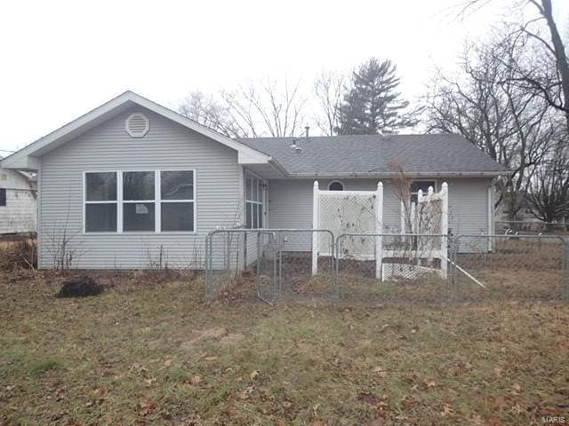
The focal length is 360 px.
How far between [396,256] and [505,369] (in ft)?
13.6

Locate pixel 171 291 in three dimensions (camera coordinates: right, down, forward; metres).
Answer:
(-2.09, 1.45, 6.60)

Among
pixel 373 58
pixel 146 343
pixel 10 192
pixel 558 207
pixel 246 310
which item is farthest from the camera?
pixel 373 58

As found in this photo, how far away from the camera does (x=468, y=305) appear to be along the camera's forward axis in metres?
5.44

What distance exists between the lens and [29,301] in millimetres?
6059

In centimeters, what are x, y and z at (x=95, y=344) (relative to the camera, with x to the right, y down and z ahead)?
(-219, 153, 416)

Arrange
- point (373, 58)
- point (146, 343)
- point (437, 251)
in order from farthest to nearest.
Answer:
point (373, 58) > point (437, 251) > point (146, 343)

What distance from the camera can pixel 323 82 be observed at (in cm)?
3097

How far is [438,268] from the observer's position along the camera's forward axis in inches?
294

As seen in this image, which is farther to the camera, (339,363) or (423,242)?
(423,242)

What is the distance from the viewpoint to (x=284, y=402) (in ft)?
9.45

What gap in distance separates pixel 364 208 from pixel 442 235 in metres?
2.26

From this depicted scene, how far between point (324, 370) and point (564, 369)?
2.28 m

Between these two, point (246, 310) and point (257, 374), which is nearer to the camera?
point (257, 374)

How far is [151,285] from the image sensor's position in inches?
281

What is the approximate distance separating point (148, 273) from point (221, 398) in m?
5.72

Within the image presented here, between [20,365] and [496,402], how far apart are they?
174 inches

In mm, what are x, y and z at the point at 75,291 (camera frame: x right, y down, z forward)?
(-3724, 1399, 6375)

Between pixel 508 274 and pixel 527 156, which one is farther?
pixel 527 156

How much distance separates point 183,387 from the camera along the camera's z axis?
311 centimetres

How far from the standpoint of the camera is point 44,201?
878 centimetres

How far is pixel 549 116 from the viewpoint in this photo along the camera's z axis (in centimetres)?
2048

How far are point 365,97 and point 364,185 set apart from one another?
1991cm
